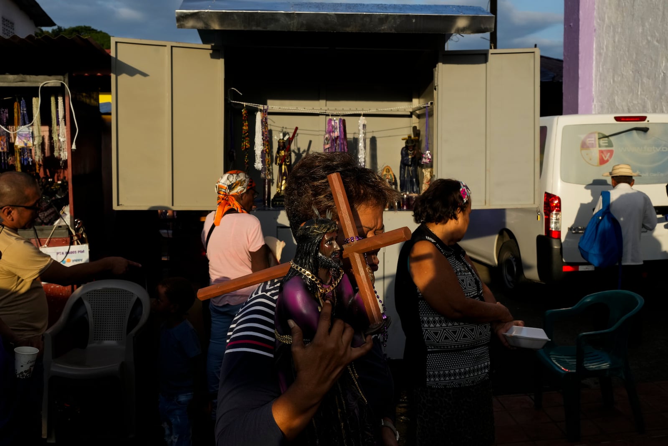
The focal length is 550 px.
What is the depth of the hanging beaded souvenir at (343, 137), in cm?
654.7
